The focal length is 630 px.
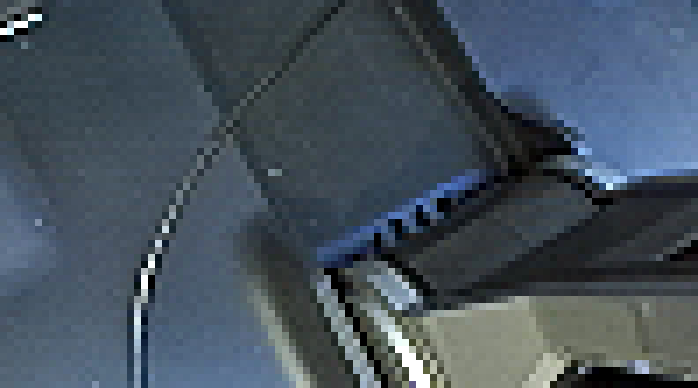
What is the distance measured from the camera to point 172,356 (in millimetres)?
371

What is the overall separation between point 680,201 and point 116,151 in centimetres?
31.7

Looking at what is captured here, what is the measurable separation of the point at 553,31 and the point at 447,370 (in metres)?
0.320

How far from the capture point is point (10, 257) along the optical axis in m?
0.365

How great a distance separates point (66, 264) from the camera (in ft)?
1.220

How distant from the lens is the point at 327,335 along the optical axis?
368 millimetres

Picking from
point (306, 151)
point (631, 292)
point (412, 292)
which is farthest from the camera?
point (306, 151)

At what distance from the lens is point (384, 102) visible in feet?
1.613

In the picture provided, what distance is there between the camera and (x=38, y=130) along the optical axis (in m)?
0.391

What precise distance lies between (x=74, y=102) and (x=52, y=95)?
0.013m

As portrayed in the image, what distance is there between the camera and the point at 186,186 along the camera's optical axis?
40.1cm

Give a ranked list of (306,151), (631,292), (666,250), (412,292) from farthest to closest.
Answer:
(306,151) → (412,292) → (666,250) → (631,292)

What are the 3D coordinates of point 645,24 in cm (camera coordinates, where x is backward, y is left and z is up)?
(-54.0, -24.3, 13.9)

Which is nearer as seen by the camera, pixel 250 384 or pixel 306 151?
pixel 250 384

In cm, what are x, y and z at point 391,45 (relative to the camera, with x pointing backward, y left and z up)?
(-51.1, -3.3, 11.7)

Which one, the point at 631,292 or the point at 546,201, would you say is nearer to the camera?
the point at 631,292

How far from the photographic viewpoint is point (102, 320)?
0.368m

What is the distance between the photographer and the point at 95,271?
375mm

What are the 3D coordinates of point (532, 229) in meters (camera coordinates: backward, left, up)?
(-0.359, -0.103, -0.020)

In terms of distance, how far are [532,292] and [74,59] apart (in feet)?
1.066

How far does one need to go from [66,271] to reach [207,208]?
93 mm

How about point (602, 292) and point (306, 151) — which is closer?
point (602, 292)

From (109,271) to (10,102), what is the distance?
0.408ft
